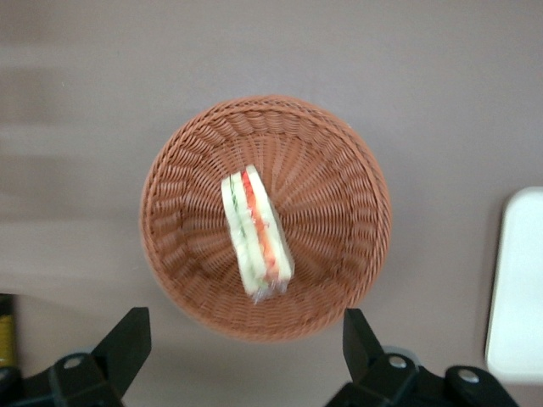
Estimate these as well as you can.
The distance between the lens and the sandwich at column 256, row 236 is 341mm.
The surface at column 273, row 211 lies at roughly 381mm from the camera.
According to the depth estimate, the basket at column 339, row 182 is 416mm from the camera.
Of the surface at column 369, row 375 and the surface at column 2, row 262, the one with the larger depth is the surface at column 2, row 262.
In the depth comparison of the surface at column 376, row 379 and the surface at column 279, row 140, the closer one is the surface at column 376, row 379.
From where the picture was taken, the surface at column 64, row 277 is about 454mm away.
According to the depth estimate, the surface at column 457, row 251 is 441mm from the camera.
